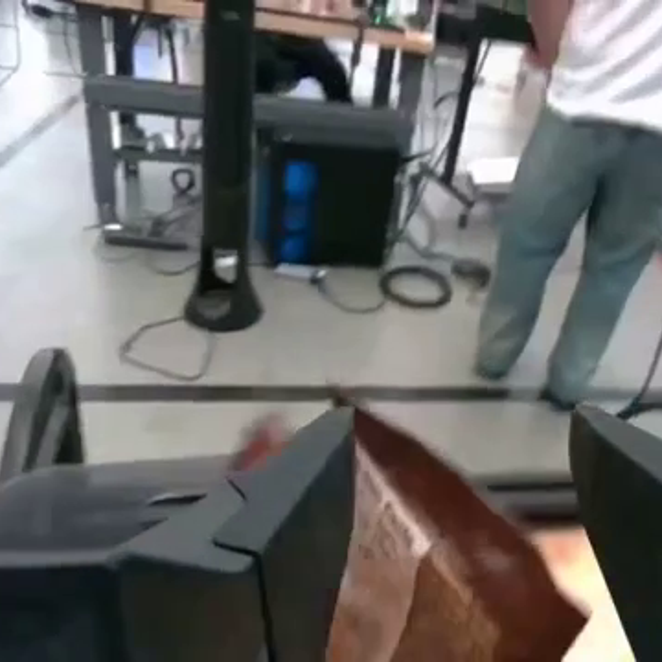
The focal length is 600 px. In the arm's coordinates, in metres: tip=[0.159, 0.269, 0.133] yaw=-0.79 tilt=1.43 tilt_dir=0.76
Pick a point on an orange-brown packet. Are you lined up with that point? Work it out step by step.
Orange-brown packet: at (427, 550)
Spot straight below the gripper: (427, 545)
Offset right in the picture ~ 0.001 m
Offset up in the picture ~ 0.001 m
Picture right, in the arm's axes = (cos(yaw), sin(yaw)) = (cos(-0.79), sin(-0.79)) = (0.704, -0.710)
Picture up, in the arm's axes = (-sin(yaw), cos(yaw)) = (0.710, 0.704)
Move = offset right * picture right + offset up * picture up = 0.001 * (0.704, -0.710) + 0.001 * (0.710, 0.704) = (0.001, 0.000) m
Target = tip + move = (0.159, 0.269) + (0.001, 0.000) = (0.160, 0.269) m
Length of the move = sqrt(0.001**2 + 0.000**2) = 0.001 m
Lined up (within 0.02 m)? 0.001 < 0.02, so yes
